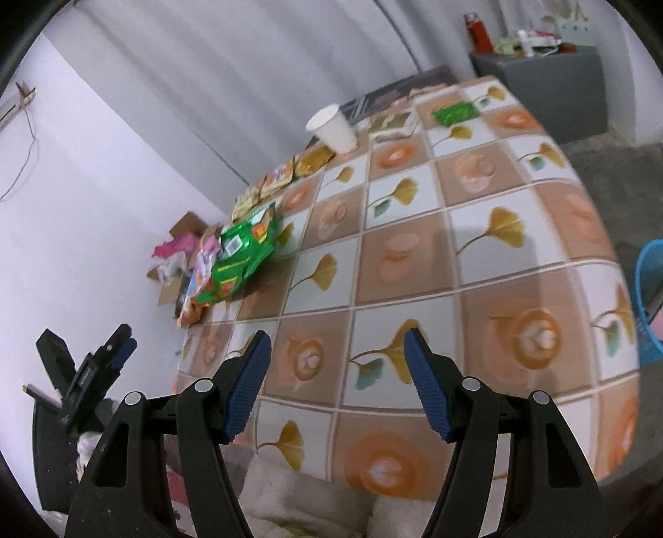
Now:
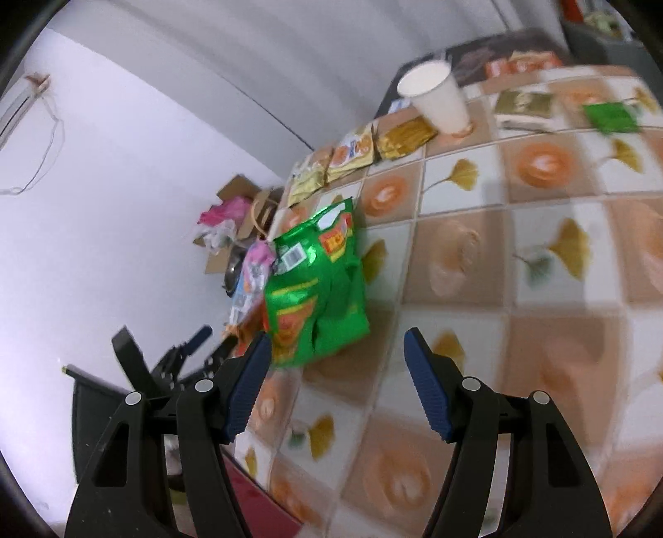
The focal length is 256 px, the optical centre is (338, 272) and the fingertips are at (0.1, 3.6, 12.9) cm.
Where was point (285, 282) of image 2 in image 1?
[227, 262]
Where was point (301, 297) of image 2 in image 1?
[238, 270]
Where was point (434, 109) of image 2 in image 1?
[328, 137]
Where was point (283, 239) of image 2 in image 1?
[226, 235]
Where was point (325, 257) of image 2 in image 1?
[255, 241]
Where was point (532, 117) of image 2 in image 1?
[392, 129]
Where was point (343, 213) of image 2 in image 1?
[268, 210]
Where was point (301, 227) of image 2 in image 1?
[240, 226]
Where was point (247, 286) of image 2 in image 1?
[198, 277]
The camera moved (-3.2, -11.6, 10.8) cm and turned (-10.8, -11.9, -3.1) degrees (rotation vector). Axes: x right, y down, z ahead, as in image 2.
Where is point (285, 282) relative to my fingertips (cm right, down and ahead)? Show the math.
In image 1: (227, 262)
Lens distortion: small
Without the rotation = (227, 262) rotated by (10.8, 11.9, 3.1) degrees = (286, 210)
Parallax in y = 210 - 282 = -72 px
Pixels from centre = 210 - 272 = -62 px
Depth = (focal length * move down - pixels from centre * move ahead) / parallax = (256 * (-11.6) - (-62) * 10.8) / (-72) = (-2969.6 - (-669.6)) / (-72) = -2300 / (-72) = 31.9 cm
Right of the camera = (x - centre x) * depth / focal length = (285 - 338) * 31.9 / 256 = -6.6 cm
Down from the camera = (y - centre y) * depth / focal length = (282 - 272) * 31.9 / 256 = 1.2 cm
From the fingertips = (right, down, depth) - fingertips = (-6.6, 1.2, 31.9) - (0.1, 3.6, 12.9) = (-6.7, -2.4, 19.0) cm
Between the fingers? no
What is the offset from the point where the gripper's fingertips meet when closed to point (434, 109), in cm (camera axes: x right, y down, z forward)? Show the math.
In image 1: (328, 137)
Lens distortion: too large to triangulate
Estimated depth ~ 22.2 cm
Right of the camera ~ 10.3 cm
Down from the camera ~ -17.6 cm
From the fingertips = (right, down, depth) - fingertips = (10.3, -17.6, 22.2) - (0.1, 3.6, 12.9) = (10.2, -21.2, 9.3) cm
Between the fingers? no
